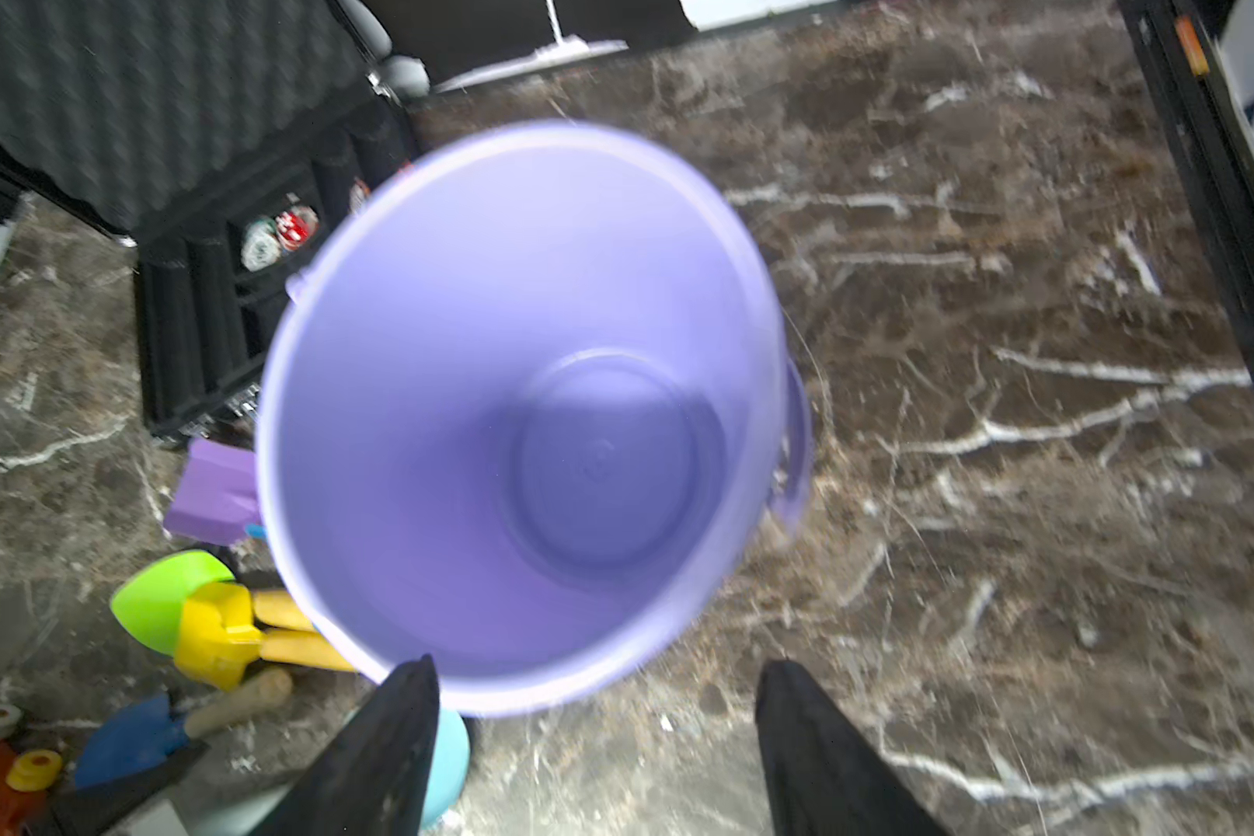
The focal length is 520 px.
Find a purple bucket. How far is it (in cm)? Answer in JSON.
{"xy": [532, 397], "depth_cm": 37.8}
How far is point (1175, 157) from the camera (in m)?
0.32
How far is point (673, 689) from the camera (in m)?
0.31
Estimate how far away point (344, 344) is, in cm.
24.5
